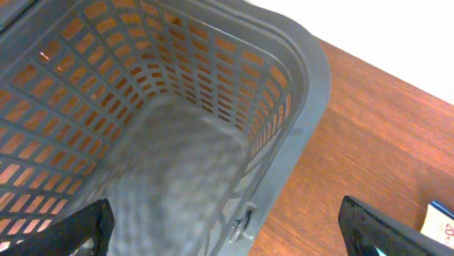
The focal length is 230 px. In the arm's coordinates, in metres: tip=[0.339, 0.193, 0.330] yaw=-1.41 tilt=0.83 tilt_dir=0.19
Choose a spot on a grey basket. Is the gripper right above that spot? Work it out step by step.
Grey basket: at (312, 64)
Going straight down, the gripper lands at: (229, 213)
Gap right in the image ≈ 0.067 m
Gap up in the image ≈ 0.115 m
Image right, in the arm's axes = (cos(yaw), sin(yaw)) = (cos(-1.41), sin(-1.41)) = (0.160, -0.987)
Image up, in the arm's axes = (-sin(yaw), cos(yaw)) = (0.987, 0.160)
Move = gap right · image right + gap up · image up = 0.067 · (0.160, -0.987) + 0.115 · (0.987, 0.160) = (0.124, -0.048) m
New position = tip + move = (0.339, 0.193) + (0.124, -0.048) = (0.463, 0.145) m
Distance to move = √(0.124² + (-0.048)²) = 0.133 m
Lined up (within 0.02 m)? 0.133 ≥ 0.02, so no
